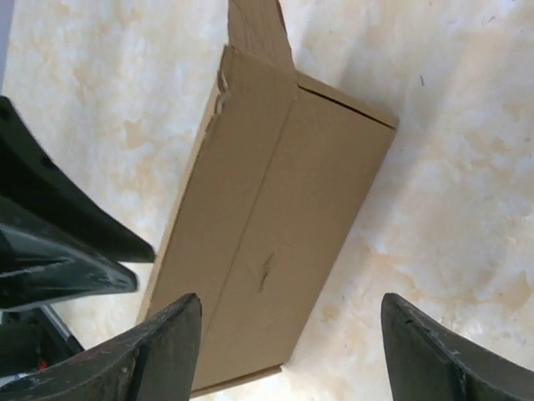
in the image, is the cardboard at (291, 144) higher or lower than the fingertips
In the image, the cardboard at (291, 144) appears higher than the fingertips.
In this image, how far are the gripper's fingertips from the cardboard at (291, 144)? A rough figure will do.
Estimated at 8 centimeters.
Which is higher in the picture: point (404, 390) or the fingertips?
The fingertips are higher in the picture.
